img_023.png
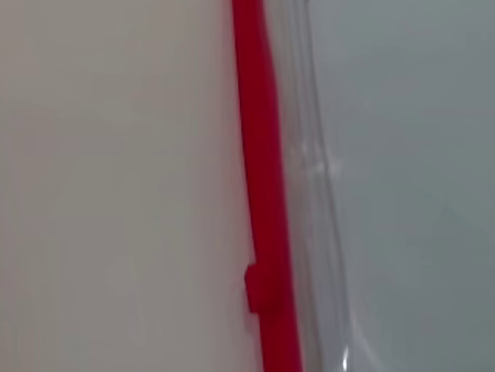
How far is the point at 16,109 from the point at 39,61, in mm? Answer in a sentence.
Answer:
The point at 16,109 and the point at 39,61 are 15 millimeters apart.
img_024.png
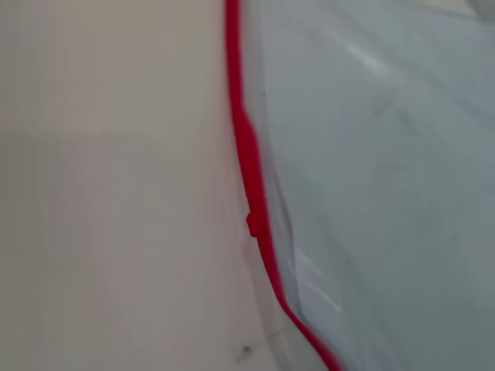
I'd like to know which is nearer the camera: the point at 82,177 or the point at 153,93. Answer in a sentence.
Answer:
In the depth comparison of the point at 82,177 and the point at 153,93, the closer one is the point at 82,177.
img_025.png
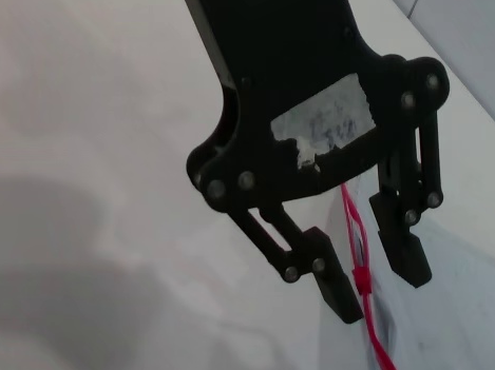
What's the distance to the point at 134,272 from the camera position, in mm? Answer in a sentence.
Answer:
The point at 134,272 appears at a camera distance of 361 millimeters.
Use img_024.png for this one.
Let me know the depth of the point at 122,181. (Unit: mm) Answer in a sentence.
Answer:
From the look of it, the point at 122,181 is 214 millimeters from the camera.
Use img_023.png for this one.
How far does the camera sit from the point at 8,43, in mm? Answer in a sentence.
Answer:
The camera's distance to the point at 8,43 comes out to 230 millimeters.
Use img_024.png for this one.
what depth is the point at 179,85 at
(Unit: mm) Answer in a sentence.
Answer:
The camera is separated from the point at 179,85 by 250 millimeters.
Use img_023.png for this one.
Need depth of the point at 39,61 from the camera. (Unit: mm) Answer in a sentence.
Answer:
The point at 39,61 sits 230 millimeters from the camera.
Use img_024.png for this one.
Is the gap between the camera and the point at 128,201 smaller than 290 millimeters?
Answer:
yes
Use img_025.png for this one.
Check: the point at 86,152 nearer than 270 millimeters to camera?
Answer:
no
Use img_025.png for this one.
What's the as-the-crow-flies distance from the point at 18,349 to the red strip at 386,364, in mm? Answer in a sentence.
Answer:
The red strip at 386,364 lies at a distance from the point at 18,349 of about 193 millimeters.
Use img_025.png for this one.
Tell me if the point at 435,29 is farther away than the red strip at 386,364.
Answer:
yes
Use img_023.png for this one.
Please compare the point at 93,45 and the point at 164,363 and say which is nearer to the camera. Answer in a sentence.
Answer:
Measured from the camera, the closer of the point at 93,45 and the point at 164,363 is the point at 164,363.
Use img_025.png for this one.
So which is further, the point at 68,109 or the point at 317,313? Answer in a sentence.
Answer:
Depth comparison of the point at 68,109 and the point at 317,313: the farther is the point at 68,109.
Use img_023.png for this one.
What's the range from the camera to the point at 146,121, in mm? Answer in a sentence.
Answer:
The z-distance from the camera to the point at 146,121 is 229 millimeters.
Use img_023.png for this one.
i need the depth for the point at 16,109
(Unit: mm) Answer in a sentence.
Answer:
The point at 16,109 appears at a camera distance of 222 millimeters.
